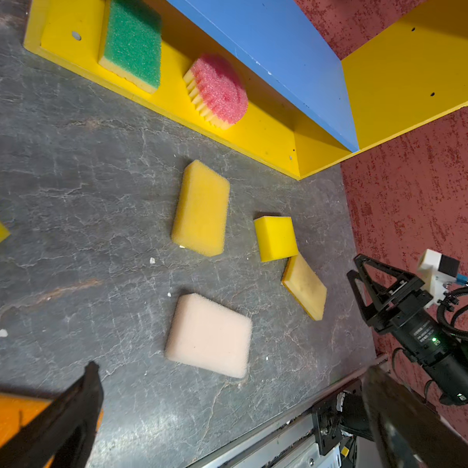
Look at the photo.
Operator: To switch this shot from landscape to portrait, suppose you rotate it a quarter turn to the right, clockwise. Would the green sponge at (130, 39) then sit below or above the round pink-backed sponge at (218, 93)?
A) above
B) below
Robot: A
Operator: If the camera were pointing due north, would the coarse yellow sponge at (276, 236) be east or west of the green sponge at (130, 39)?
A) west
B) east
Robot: B
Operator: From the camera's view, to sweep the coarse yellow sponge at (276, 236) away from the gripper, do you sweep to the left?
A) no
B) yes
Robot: A
